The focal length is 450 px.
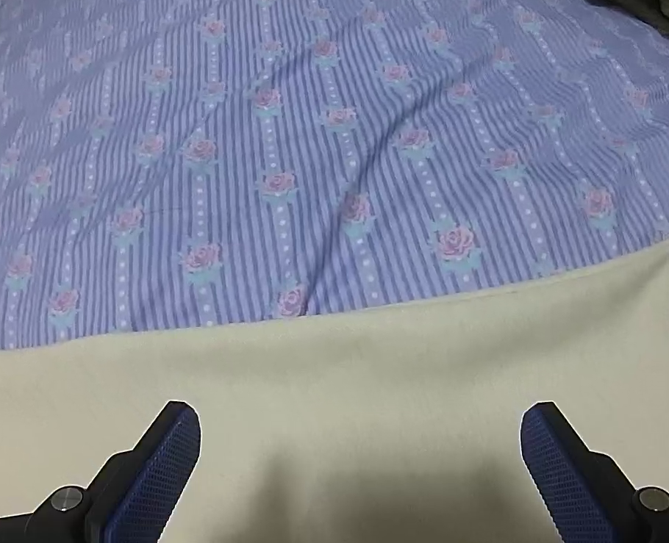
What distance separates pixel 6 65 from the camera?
0.466m

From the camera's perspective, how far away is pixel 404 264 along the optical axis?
0.784ft

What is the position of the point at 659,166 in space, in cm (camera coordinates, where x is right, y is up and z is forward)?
(22.9, 7.7, 25.4)

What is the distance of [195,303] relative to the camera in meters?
0.241

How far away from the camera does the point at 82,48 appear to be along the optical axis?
418 millimetres

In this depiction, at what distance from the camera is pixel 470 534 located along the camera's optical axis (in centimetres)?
16.7

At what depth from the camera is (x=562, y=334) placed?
0.679ft

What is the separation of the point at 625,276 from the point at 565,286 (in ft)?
0.134

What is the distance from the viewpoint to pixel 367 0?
1.288 feet

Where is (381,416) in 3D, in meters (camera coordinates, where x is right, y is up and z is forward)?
(0.021, -0.066, 0.199)

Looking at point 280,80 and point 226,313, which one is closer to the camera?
point 226,313

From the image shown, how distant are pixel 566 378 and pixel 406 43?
0.955 ft

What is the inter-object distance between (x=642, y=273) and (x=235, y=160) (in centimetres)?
26.4

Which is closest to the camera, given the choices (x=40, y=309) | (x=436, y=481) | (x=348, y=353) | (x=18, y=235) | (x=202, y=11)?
(x=436, y=481)

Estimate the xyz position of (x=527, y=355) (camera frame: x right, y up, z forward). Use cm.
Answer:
(9.4, -4.1, 20.4)

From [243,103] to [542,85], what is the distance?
23.0 centimetres

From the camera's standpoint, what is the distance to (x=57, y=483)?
0.190 m

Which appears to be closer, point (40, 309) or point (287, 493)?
point (287, 493)

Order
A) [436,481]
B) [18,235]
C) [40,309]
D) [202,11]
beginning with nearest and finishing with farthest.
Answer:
[436,481], [40,309], [18,235], [202,11]

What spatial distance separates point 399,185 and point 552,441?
0.198 m

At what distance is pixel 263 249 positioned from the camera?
0.831ft

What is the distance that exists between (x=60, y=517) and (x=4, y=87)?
58.9 cm

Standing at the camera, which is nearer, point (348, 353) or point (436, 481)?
point (436, 481)
